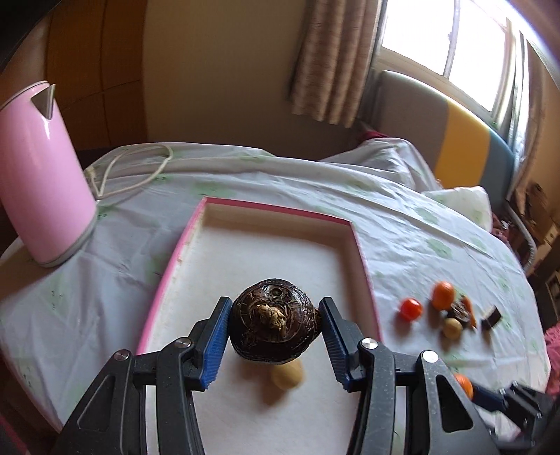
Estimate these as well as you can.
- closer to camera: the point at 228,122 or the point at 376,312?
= point at 376,312
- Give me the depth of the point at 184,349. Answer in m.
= 0.072
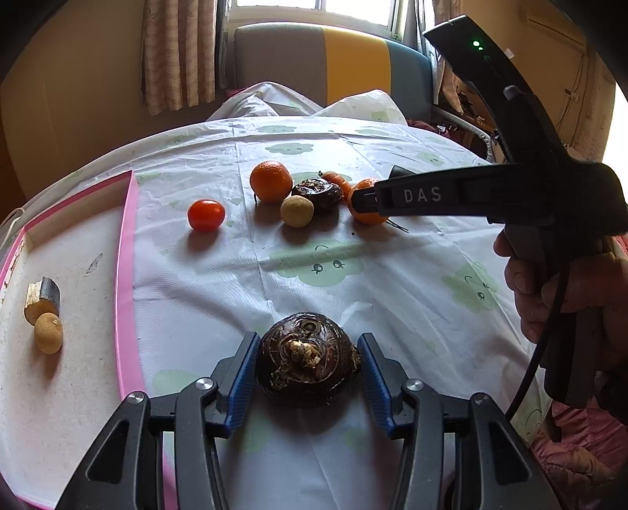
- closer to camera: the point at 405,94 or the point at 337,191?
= point at 337,191
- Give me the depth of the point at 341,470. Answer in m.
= 0.081
